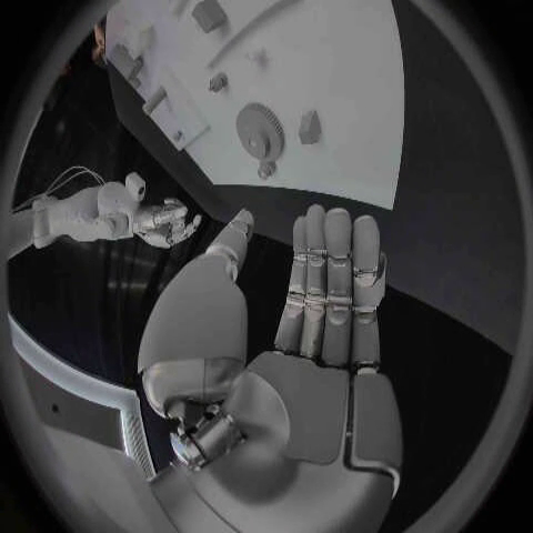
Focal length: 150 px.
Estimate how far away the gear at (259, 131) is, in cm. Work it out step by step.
Physical size ≈ 5.7 cm
Endpoints: (247, 105), (274, 160)
Apparent size = sqrt((274 - 247)^2 + (160 - 105)^2) = 61 px
Distance = focal length * physical size / apparent size = 150 * 5.7 / 61 = 14.0 cm
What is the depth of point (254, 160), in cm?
19.7
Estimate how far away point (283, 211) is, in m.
0.276
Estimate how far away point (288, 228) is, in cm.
31.7
